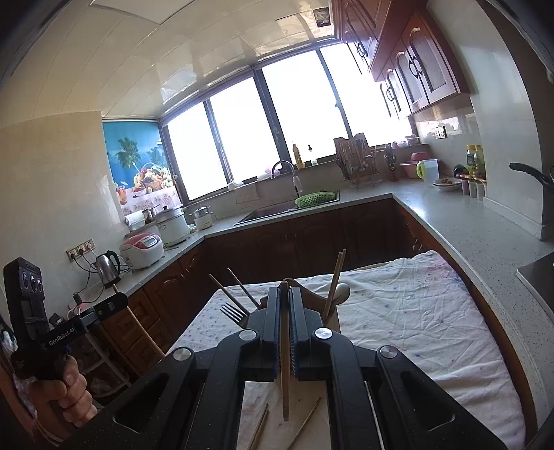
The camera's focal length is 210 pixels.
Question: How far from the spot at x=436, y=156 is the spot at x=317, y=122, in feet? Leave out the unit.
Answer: 3.7

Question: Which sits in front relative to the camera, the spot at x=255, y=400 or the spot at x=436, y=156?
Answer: spot at x=255, y=400

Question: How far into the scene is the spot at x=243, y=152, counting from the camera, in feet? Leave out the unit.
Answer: 6.9

